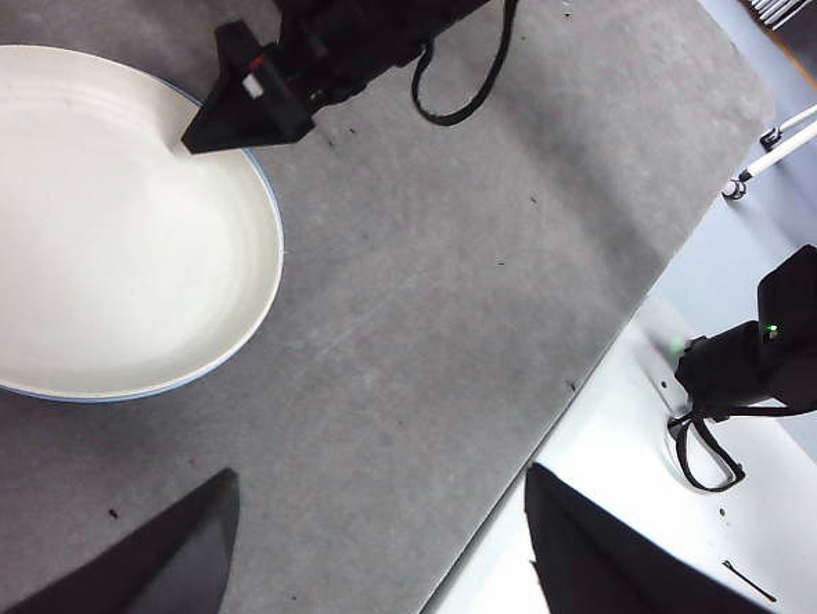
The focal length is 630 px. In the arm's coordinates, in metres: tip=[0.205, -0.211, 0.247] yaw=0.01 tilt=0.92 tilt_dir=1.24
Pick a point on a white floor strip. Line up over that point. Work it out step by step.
White floor strip: at (623, 459)
Where the gripper would land: (202, 595)
Error right in the image ≈ 0.291 m
Error up in the image ≈ 0.102 m
Image right, in the arm's axes = (cos(yaw), sin(yaw)) = (cos(0.01), sin(0.01)) = (1.000, 0.010)
Image up, in the arm's axes = (-sin(yaw), cos(yaw)) = (-0.010, 1.000)
Move = error right * image right + error up * image up = 0.291 * (1.000, 0.010) + 0.102 * (-0.010, 1.000) = (0.290, 0.105) m
Goal = tip + move = (0.205, -0.211) + (0.290, 0.105) = (0.495, -0.106) m
Distance to move = sqrt(0.290^2 + 0.105^2) = 0.308 m
Lined up before the move (within 0.02 m)? 0.308 >= 0.02, so no
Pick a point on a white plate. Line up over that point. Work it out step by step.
White plate: at (85, 223)
Where the gripper would land: (202, 595)
Error right in the image ≈ -0.086 m
Error up in the image ≈ 0.169 m
Image right, in the arm's axes = (cos(yaw), sin(yaw)) = (cos(0.01), sin(0.01)) = (1.000, 0.010)
Image up, in the arm's axes = (-sin(yaw), cos(yaw)) = (-0.010, 1.000)
Move = error right * image right + error up * image up = -0.086 * (1.000, 0.010) + 0.169 * (-0.010, 1.000) = (-0.088, 0.168) m
Goal = tip + move = (0.205, -0.211) + (-0.088, 0.168) = (0.117, -0.043) m
Distance to move = sqrt((-0.088)^2 + 0.168^2) = 0.190 m
Lined up before the move (within 0.02 m)? 0.190 >= 0.02, so no
